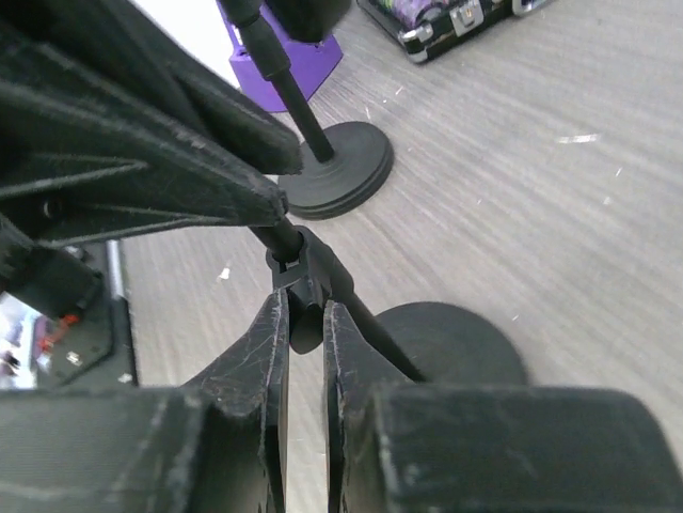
The extra depth of the surface at <632, 226> over the surface at <439, 490> is 0.24 meters.
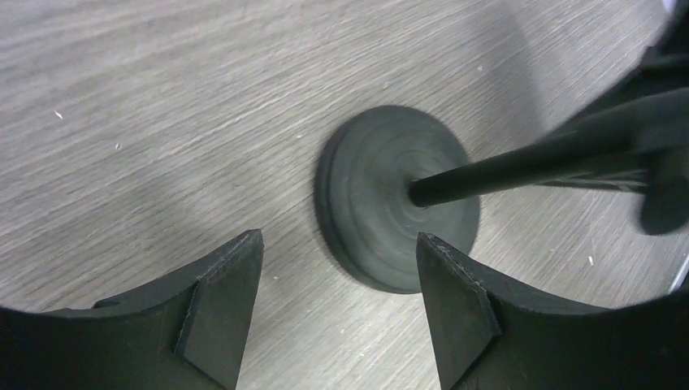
The extra depth of the surface at <263, 336> over the surface at <487, 298> is 0.10 meters.
